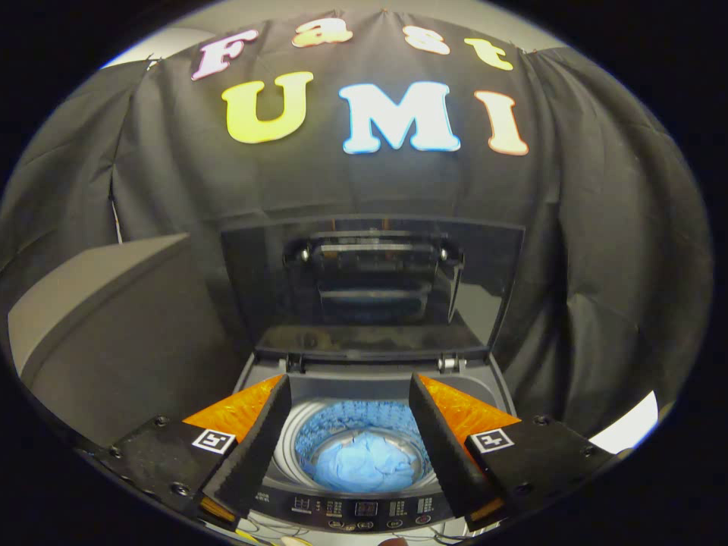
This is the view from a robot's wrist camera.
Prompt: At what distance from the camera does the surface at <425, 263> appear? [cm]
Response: 26.6

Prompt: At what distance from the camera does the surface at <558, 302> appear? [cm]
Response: 70.6

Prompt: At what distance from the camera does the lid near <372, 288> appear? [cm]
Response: 28.5

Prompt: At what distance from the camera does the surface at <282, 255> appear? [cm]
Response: 26.5

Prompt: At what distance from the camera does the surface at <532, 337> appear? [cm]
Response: 85.5

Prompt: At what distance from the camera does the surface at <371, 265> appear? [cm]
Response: 26.9

